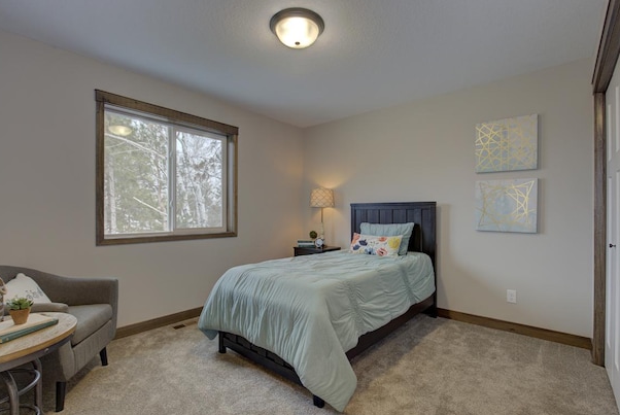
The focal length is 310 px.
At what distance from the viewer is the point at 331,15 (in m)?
2.12

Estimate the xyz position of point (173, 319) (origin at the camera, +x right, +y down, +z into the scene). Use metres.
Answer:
(-1.43, 1.17, 3.24)

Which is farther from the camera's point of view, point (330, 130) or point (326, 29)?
point (330, 130)

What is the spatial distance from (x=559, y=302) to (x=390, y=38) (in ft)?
8.86

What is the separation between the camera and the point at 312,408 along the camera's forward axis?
1829mm

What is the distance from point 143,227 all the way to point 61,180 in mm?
807

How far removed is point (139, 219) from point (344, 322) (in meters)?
2.31

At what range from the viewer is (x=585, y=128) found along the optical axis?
8.93ft

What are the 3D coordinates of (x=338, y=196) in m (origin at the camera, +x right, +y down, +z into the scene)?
(0.39, -0.16, 4.41)

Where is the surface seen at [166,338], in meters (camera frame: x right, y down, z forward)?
(-1.31, 1.20, 2.83)

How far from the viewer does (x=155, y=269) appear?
3.12 meters

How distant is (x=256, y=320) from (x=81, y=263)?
5.55ft

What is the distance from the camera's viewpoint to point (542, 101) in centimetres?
292

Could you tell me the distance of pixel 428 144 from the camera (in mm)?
3594

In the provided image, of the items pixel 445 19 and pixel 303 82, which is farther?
pixel 303 82

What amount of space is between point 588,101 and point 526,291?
1753 millimetres

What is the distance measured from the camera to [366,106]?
3.92 meters

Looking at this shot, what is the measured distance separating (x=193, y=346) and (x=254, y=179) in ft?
7.09

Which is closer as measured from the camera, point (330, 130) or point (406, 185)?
point (406, 185)

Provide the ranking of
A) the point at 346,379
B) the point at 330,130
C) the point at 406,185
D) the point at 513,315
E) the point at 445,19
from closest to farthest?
the point at 346,379
the point at 445,19
the point at 513,315
the point at 406,185
the point at 330,130

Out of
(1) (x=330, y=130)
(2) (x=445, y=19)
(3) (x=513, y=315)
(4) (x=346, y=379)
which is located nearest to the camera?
(4) (x=346, y=379)

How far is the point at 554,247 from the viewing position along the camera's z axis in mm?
2841

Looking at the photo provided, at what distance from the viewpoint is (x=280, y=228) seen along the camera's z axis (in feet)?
14.8
